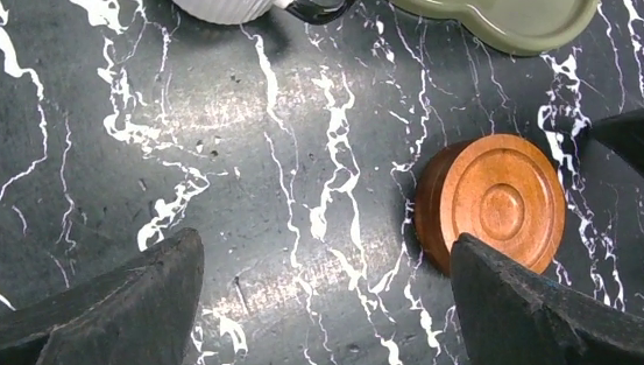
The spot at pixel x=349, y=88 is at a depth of 13.8 inches.
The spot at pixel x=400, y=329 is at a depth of 14.2 inches.
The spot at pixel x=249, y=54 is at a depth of 12.9 inches.
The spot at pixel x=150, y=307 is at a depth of 4.2 inches.
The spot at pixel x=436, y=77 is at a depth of 14.8 inches.
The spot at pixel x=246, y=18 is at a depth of 12.1 inches.
